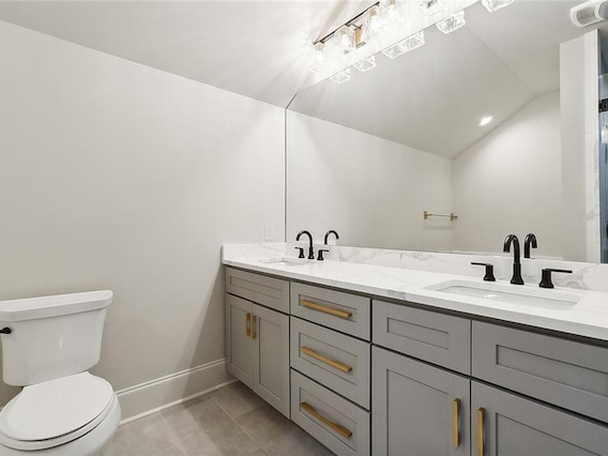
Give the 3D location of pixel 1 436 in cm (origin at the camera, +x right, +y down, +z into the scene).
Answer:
(-102, 71, 111)

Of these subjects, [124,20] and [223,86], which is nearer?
[124,20]

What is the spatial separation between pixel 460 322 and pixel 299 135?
1.95m

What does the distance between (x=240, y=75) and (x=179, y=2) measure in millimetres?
582

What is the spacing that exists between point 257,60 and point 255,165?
713 millimetres

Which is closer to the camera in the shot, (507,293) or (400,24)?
(507,293)

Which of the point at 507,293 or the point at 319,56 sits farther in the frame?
the point at 319,56

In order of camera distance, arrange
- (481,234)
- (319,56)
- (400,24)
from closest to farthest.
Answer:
(481,234) → (400,24) → (319,56)

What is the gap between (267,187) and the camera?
8.31 ft

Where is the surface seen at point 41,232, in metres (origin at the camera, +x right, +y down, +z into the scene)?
(-1.32, 0.02, 1.65)

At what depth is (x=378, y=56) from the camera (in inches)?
78.6

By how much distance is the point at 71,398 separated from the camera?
4.34ft

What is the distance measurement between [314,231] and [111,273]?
1.33 meters

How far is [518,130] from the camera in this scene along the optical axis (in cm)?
137

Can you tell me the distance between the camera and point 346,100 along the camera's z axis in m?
2.25

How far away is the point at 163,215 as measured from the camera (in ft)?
6.67

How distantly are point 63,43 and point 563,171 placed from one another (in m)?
2.44

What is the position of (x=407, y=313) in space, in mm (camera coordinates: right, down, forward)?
(372, 306, 1146)

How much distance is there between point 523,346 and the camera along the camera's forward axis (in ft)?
2.85

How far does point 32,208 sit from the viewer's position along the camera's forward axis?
1629 millimetres

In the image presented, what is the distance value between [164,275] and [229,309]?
19.4 inches

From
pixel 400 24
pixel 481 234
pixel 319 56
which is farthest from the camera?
pixel 319 56

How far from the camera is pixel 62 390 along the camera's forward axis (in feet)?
4.54
